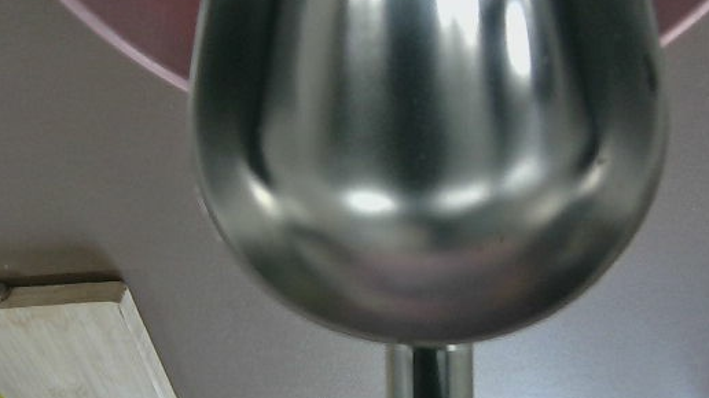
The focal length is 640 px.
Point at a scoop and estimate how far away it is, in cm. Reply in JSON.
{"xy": [429, 106], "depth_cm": 9.3}
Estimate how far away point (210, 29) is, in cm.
10.7
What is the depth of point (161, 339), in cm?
37.1
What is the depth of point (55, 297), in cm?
32.8
